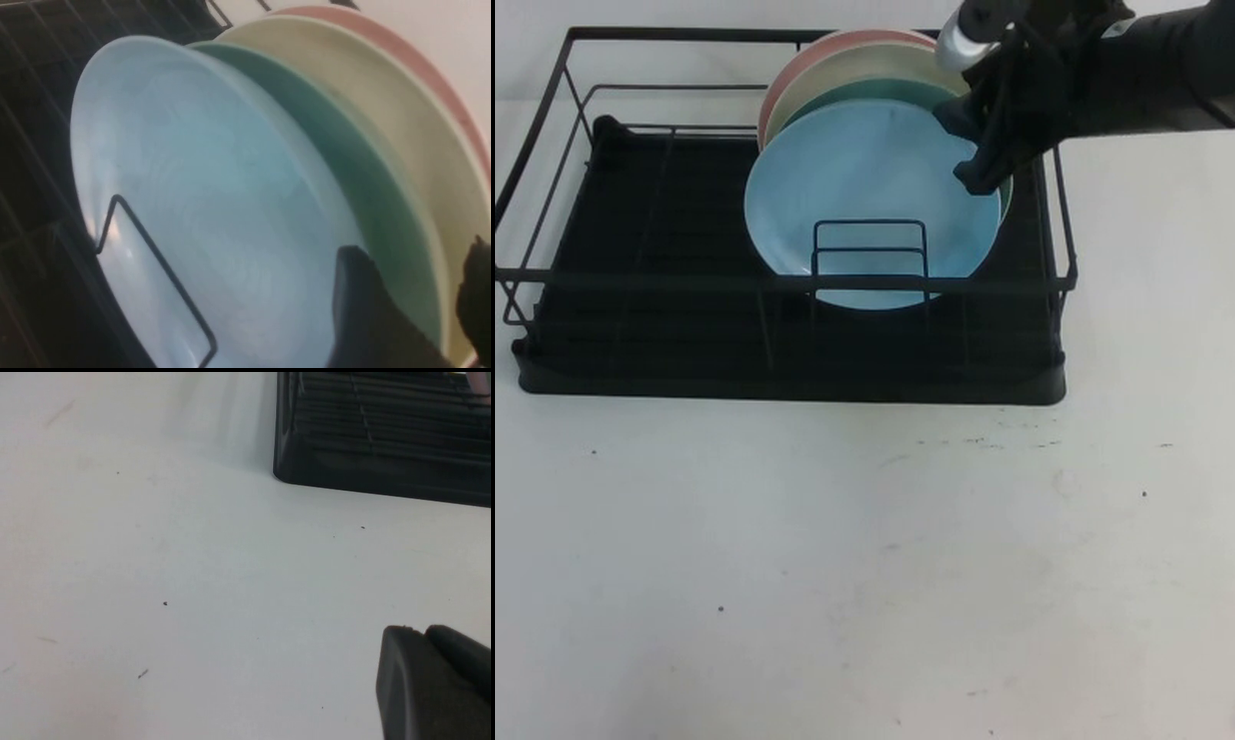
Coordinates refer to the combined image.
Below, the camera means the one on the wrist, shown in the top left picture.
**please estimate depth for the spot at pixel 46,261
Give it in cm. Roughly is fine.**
About 28 cm from the camera.

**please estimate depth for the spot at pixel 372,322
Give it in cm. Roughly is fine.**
About 8 cm from the camera.

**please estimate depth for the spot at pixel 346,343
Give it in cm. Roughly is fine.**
About 7 cm from the camera.

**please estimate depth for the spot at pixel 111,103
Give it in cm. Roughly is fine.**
About 22 cm from the camera.

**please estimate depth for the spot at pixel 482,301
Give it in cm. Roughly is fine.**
About 11 cm from the camera.

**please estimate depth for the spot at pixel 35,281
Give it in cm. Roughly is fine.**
About 27 cm from the camera.

